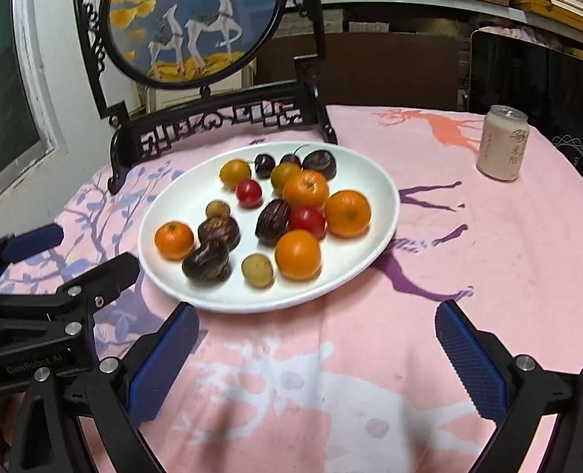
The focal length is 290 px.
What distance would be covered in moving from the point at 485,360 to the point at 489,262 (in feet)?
0.602

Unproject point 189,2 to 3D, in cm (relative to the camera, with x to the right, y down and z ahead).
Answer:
(-16.7, -34.9, 30.4)

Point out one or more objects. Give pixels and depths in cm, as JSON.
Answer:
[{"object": "can", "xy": [503, 142], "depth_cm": 26.2}, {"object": "worktop", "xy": [509, 291], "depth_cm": 18.1}]

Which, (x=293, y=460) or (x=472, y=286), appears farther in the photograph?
(x=472, y=286)

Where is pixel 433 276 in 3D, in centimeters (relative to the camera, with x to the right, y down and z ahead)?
(11.5, 3.4, 21.3)

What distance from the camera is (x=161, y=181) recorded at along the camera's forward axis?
1.302ft

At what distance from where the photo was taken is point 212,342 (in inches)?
7.81

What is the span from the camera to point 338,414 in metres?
0.148

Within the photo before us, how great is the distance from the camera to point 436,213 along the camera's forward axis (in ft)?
0.865

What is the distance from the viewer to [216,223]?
0.845 feet

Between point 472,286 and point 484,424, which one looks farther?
point 472,286

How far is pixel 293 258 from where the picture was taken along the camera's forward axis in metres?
0.208

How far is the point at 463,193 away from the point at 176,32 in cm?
46.7

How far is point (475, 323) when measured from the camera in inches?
6.76

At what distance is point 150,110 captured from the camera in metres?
1.245

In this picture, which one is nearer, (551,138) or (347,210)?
(347,210)

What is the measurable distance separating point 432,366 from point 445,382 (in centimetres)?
1.5

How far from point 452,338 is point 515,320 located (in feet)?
0.438
